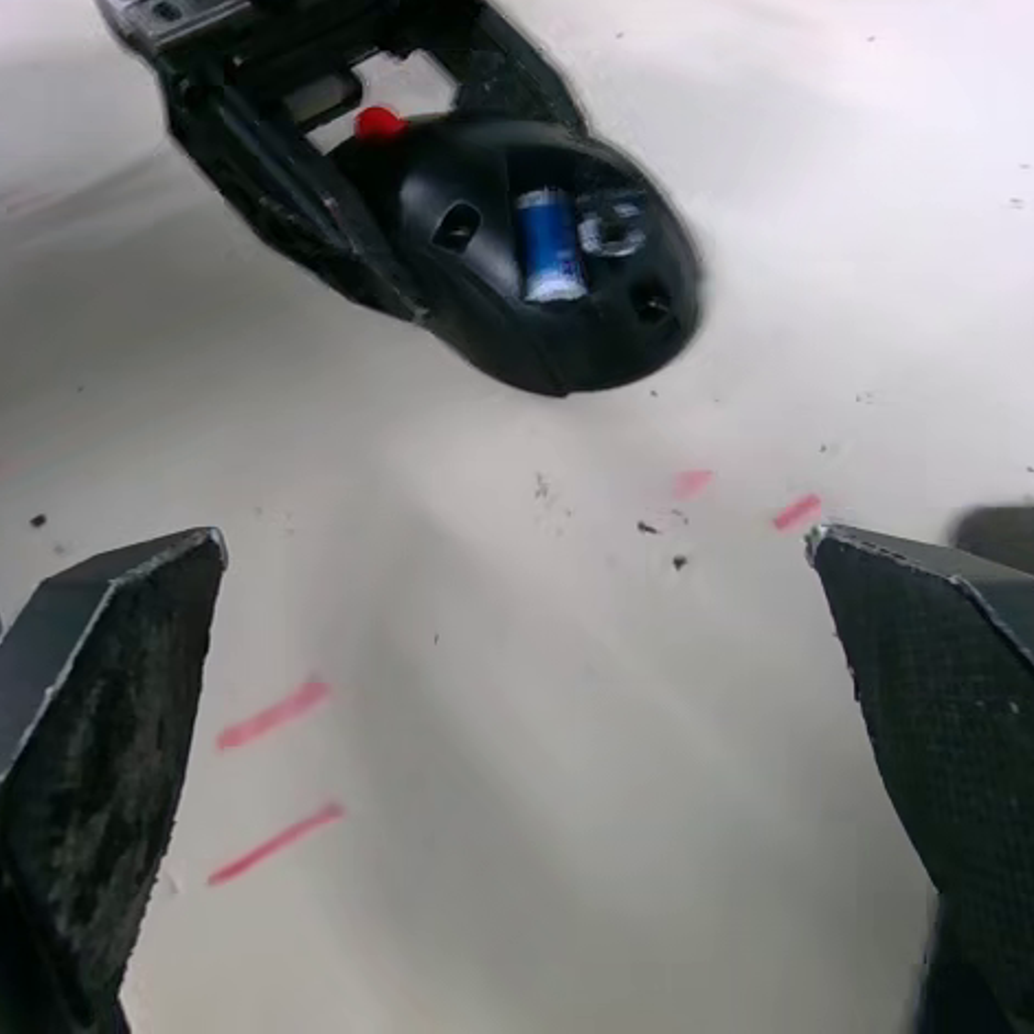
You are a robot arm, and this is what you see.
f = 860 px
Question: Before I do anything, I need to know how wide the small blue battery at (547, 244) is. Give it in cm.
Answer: 1.2 cm

